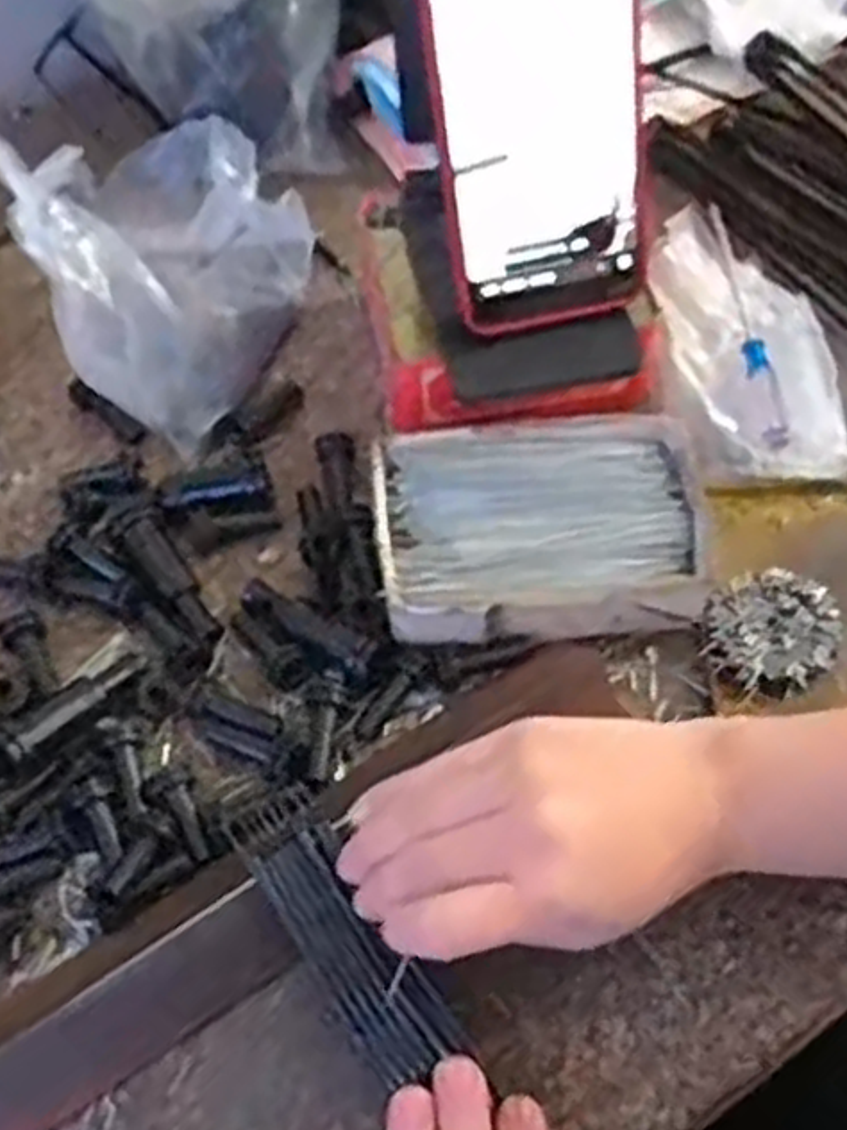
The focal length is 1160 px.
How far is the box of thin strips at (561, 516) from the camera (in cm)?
47.3
